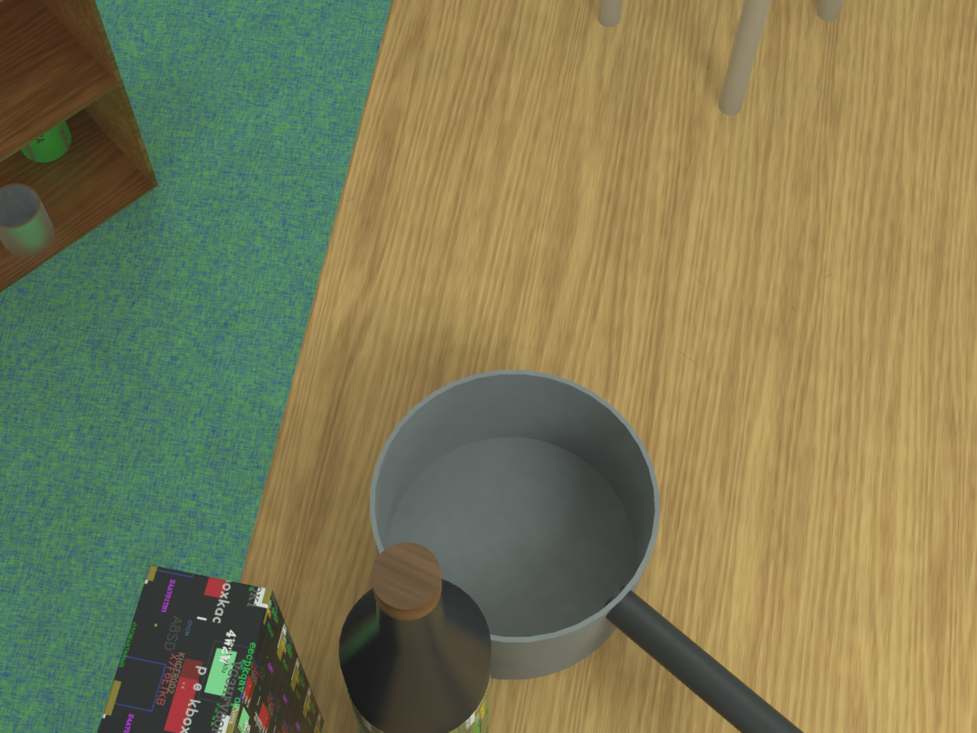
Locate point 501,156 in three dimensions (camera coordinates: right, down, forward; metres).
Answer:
(0.009, -0.153, 1.097)

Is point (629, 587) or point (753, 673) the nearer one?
point (629, 587)

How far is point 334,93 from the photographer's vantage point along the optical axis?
2231mm

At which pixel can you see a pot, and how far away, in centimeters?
[543, 527], 96.8 centimeters

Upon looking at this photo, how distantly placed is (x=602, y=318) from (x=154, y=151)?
4.284ft

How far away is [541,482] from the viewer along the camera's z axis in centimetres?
98.2

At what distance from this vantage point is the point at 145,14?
2292 millimetres

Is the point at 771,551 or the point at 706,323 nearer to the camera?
the point at 771,551

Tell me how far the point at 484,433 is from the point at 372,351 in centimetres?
10.2

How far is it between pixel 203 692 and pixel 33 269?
1550mm

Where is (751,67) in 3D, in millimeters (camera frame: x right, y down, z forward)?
(186, -212, 1067)

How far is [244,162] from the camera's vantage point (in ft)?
7.141

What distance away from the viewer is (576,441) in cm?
97.2

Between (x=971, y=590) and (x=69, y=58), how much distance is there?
1.414 metres

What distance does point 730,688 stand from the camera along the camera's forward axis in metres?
0.817

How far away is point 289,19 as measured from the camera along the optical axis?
90.16 inches

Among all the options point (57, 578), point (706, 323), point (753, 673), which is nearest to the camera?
point (753, 673)

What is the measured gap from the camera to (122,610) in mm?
1883
